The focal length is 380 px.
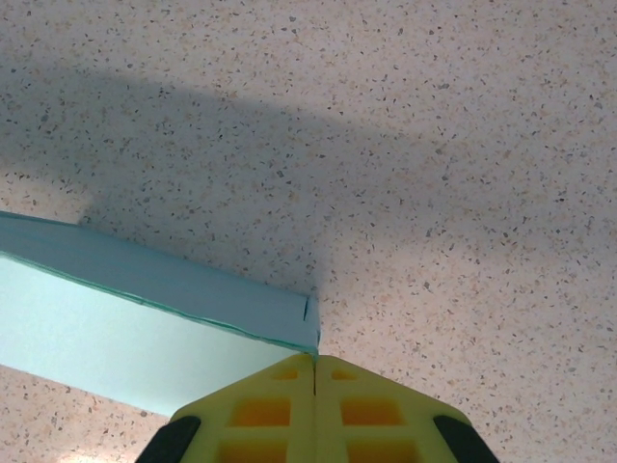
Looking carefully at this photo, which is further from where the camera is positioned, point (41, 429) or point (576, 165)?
point (576, 165)

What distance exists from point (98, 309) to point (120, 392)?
0.028m

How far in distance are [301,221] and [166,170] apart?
0.295 ft

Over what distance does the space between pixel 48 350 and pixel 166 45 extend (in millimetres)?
206

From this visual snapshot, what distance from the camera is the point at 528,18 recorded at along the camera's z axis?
0.250m

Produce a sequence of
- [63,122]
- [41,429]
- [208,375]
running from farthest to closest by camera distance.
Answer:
[63,122] → [41,429] → [208,375]

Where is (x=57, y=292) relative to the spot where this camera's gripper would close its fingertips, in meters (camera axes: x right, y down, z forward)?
(-0.074, -0.018, 0.014)

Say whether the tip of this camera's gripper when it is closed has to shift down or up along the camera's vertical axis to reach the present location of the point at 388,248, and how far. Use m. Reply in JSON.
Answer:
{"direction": "up", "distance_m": 0.027}

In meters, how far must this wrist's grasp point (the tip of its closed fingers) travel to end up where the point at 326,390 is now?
0.022

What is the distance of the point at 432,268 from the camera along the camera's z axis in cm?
22.8

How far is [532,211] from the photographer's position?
23.3 centimetres

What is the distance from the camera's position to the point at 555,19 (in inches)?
9.85

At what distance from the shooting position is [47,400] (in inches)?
8.49

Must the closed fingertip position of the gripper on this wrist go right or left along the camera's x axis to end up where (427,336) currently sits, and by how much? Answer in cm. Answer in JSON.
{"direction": "right", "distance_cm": 6.8}

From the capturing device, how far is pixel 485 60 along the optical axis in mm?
246

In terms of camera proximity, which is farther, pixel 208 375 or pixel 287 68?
pixel 287 68

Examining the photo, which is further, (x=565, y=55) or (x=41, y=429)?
(x=565, y=55)

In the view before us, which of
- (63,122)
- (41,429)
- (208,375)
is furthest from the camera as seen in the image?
(63,122)

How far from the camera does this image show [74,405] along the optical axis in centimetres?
21.5

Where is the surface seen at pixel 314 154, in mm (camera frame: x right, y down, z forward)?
(3, -50, 236)

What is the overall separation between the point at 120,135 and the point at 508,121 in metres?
0.248

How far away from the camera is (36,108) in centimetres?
23.8

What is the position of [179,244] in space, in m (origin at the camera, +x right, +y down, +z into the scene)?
(-0.079, 0.006, 0.228)

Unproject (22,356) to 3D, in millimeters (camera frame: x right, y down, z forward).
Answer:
(-88, 37, 115)

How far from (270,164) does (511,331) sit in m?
0.177

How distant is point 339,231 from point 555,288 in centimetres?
13.6

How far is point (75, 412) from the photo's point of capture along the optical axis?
21.5cm
